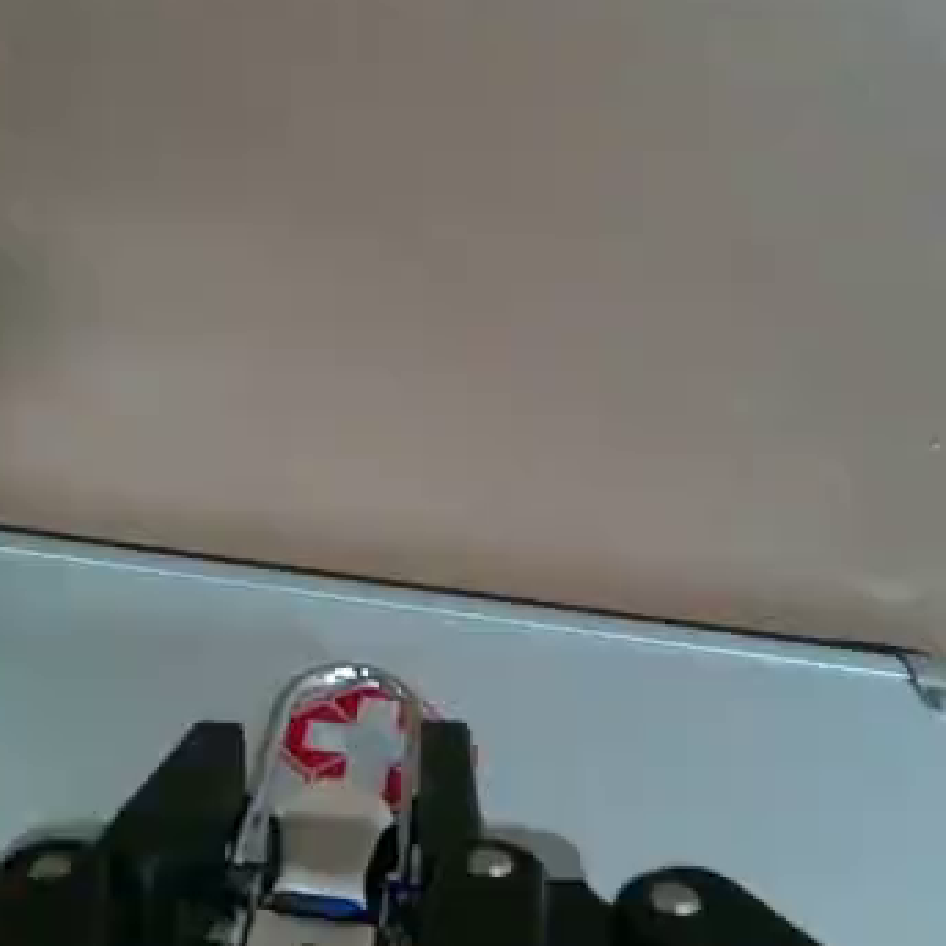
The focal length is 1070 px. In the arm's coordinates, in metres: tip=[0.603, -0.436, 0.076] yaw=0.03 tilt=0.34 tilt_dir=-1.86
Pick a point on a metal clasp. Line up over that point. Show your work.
Metal clasp: at (303, 944)
Where the gripper would land: (328, 776)
Error right in the picture ≈ 0.001 m
Error up in the picture ≈ -0.004 m
Picture right, in the arm's axes = (cos(yaw), sin(yaw)) = (cos(0.03), sin(0.03)) = (1.000, 0.030)
Picture up, in the arm's axes = (-sin(yaw), cos(yaw)) = (-0.030, 1.000)
Move = error right × picture right + error up × picture up = 0.001 × (1.000, 0.030) + (-0.004) × (-0.030, 1.000) = (0.001, -0.004) m
New position = tip + move = (0.603, -0.436) + (0.001, -0.004) = (0.604, -0.440) m
Distance to move = √(0.001² + (-0.004)²) = 0.004 m
Lined up before the move (within 0.02 m)? 0.004 < 0.02, so yes
